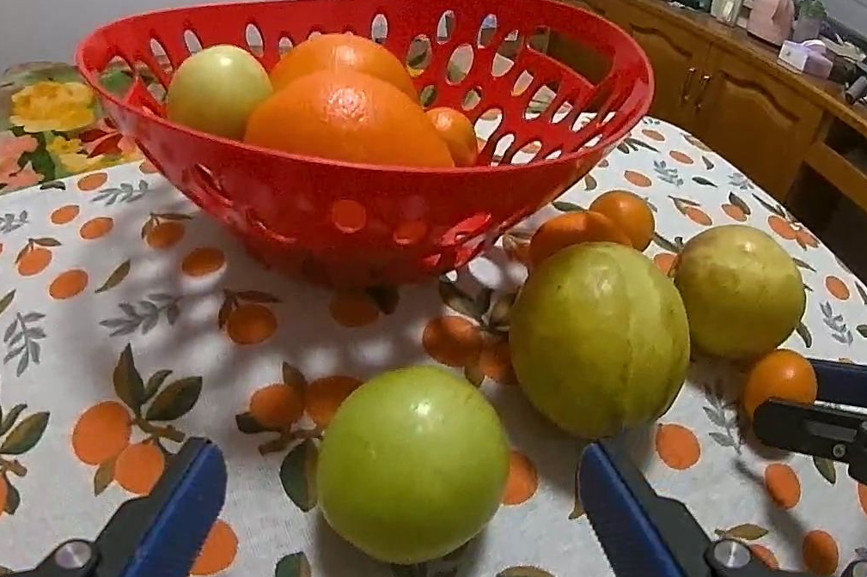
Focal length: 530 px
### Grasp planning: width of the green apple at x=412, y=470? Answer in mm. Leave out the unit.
48

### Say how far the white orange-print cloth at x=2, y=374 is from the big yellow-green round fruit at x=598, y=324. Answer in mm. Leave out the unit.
229

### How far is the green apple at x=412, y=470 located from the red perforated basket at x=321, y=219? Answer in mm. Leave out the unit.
75

